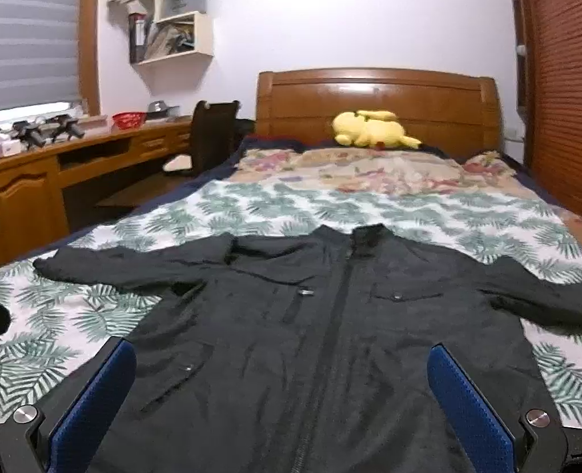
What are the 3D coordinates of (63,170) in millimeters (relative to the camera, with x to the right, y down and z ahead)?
(-960, -282, 1244)

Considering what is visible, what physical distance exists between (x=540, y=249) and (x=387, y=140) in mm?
1225

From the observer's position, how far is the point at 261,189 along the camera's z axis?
4.056ft

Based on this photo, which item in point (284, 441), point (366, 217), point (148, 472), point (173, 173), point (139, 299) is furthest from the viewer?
point (173, 173)

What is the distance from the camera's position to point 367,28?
1831 millimetres

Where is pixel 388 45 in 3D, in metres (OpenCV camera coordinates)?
(0.593, -1.144, 1.837)

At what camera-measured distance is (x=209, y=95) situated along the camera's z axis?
223.1cm

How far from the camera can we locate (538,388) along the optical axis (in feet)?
0.93

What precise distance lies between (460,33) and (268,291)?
2.02 m

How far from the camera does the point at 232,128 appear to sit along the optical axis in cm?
183.2

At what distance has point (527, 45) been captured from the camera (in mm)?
1256

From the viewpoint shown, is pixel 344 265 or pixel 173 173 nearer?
pixel 344 265

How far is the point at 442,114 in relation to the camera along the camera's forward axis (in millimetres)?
1793

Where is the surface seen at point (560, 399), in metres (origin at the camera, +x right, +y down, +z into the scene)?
(0.311, 0.184, 0.282)

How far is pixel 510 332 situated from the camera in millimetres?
385

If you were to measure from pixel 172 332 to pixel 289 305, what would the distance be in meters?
0.18

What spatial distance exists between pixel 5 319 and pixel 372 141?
1.77m

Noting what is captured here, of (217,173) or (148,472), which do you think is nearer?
(148,472)

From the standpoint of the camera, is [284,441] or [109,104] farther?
[109,104]

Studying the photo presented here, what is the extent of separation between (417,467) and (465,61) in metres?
2.17

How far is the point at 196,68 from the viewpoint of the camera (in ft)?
7.15

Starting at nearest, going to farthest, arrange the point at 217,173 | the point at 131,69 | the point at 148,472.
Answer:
the point at 148,472 < the point at 217,173 < the point at 131,69

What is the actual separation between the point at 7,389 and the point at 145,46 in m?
2.35
